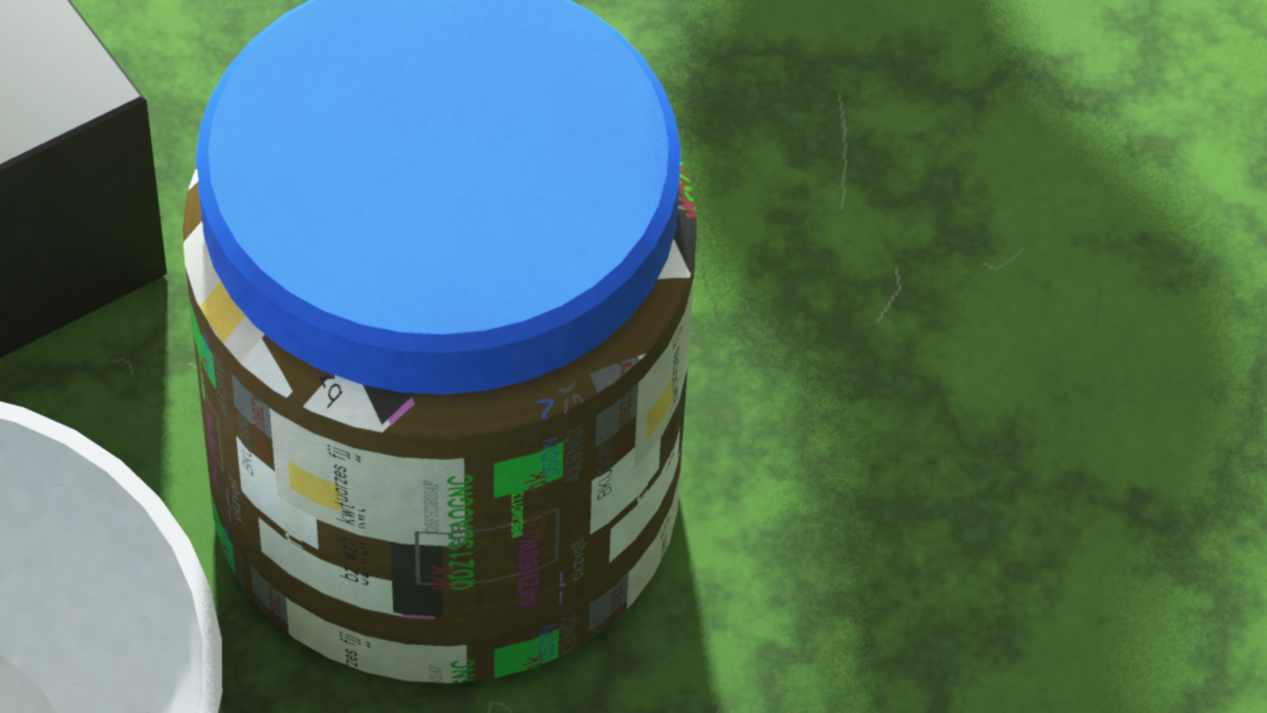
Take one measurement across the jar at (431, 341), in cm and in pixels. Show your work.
True size ≈ 7.9 cm
Edges: (194, 341), (689, 341)
Size in the image = 689 − 194 = 495 px
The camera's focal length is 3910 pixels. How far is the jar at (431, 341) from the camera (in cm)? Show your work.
Depth = focal length × true size / size in the image = 3910 × 7.9 / 495 = 62.4 cm
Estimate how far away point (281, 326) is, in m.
0.59
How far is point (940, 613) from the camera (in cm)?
67.6
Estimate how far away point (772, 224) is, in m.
0.72
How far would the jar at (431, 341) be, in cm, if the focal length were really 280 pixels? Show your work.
Depth = focal length × true size / size in the image = 280 × 7.9 / 495 = 4.5 cm
